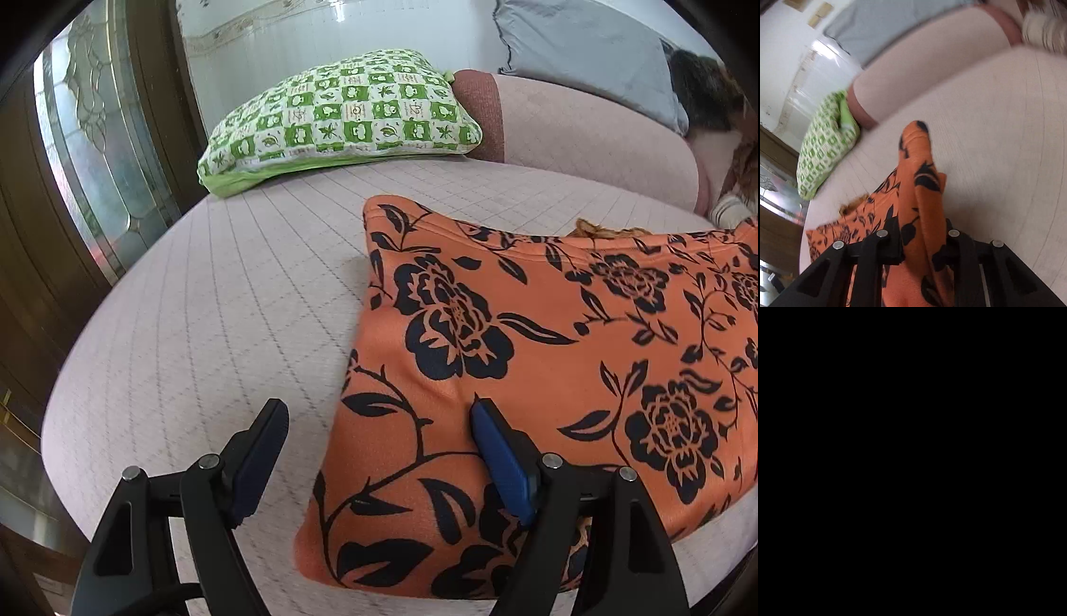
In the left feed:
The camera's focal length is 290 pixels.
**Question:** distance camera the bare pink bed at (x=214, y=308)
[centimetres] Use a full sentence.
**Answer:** The depth of the bare pink bed at (x=214, y=308) is 22.9 cm.

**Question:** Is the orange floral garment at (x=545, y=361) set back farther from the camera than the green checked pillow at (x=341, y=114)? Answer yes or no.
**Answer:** no

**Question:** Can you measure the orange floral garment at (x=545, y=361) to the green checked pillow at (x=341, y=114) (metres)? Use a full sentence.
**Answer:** The segment joining the orange floral garment at (x=545, y=361) and the green checked pillow at (x=341, y=114) has a length of 0.447 m.

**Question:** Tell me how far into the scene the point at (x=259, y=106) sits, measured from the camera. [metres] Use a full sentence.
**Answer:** Seen from the camera, the point at (x=259, y=106) lies at a depth of 0.370 m.

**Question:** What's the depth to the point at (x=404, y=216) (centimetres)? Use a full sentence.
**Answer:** The distance between the lens and the point at (x=404, y=216) is 18.1 cm.

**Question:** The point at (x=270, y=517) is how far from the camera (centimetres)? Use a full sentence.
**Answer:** The distance from the camera to the point at (x=270, y=517) is 11.3 cm.

